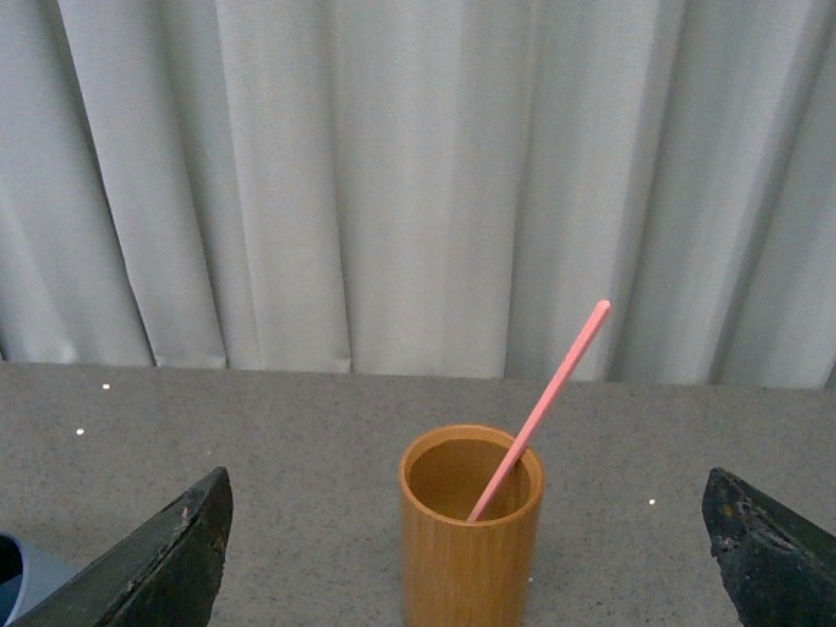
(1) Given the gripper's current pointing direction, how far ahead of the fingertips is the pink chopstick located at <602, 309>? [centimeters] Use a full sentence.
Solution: In the pointing direction, the distance still to close between the jaws and the pink chopstick located at <602, 309> is 20.4 cm.
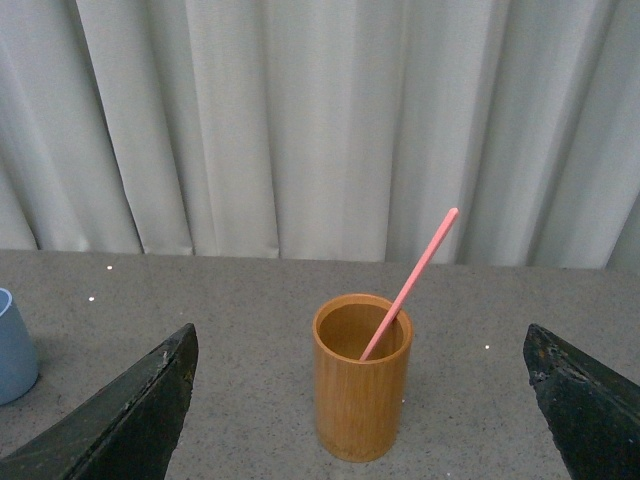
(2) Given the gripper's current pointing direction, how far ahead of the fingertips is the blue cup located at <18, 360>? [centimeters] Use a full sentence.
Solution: In the pointing direction, the distance still to close between the jaws and the blue cup located at <18, 360> is 21.1 cm.
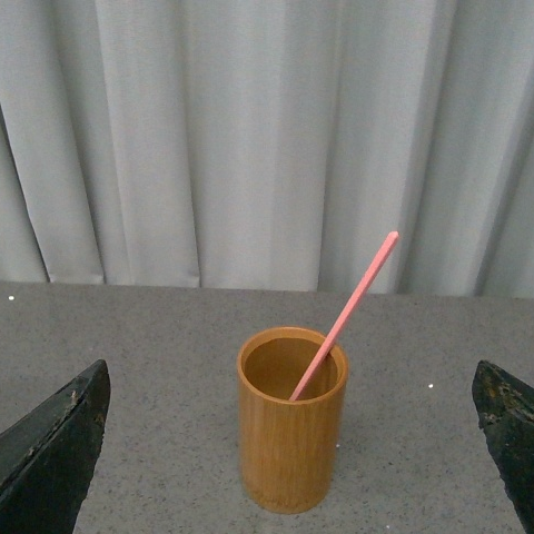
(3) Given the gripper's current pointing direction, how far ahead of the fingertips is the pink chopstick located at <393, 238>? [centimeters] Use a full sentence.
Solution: In the pointing direction, the distance still to close between the jaws and the pink chopstick located at <393, 238> is 20.8 cm.
